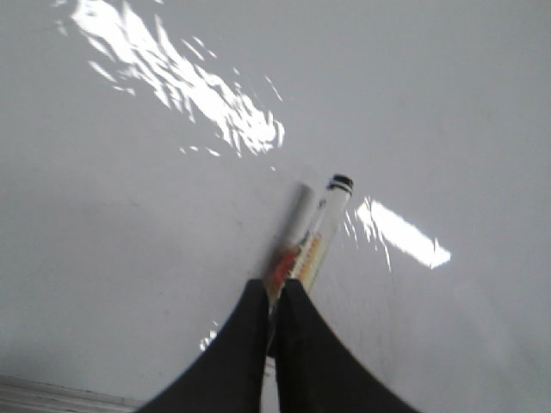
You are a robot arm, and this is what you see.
Could you check if point (x=377, y=147) is closer to the camera than 10cm? (Y/N)
N.
Could you check if point (x=535, y=22) is closer to the camera than 70cm? (Y/N)
Y.
Could you check if point (x=126, y=184) is closer to the camera than 8cm? (Y/N)
N.
Could you check if point (x=127, y=103) is closer to the camera than 8cm? (Y/N)
N.
